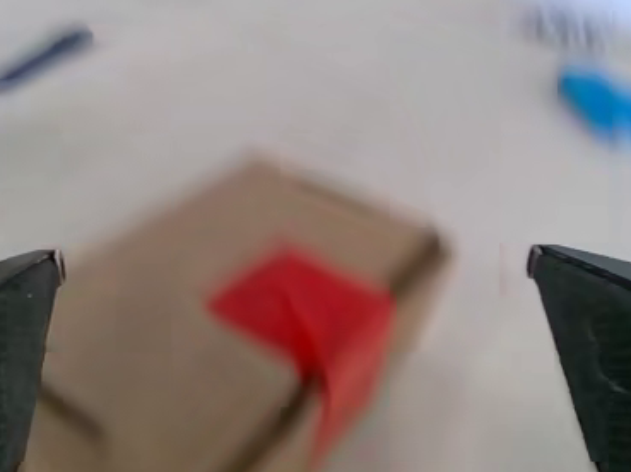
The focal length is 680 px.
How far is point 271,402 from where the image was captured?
18.2cm

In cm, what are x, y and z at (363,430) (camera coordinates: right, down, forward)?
(1.7, 7.1, 25.3)

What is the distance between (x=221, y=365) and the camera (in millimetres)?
192

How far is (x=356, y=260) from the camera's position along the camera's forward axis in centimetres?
24.3

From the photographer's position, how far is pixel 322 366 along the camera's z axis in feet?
0.64

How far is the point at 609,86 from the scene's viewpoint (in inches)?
20.58

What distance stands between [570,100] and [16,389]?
1.751 feet

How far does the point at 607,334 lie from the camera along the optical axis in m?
0.08

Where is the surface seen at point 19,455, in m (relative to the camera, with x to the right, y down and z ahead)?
(-0.037, 0.027, 0.083)

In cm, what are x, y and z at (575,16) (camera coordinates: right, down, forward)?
(27.0, -23.0, 71.2)

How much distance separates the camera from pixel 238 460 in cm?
16.7

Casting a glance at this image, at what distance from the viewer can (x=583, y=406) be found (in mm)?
91

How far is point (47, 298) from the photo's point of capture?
96 millimetres
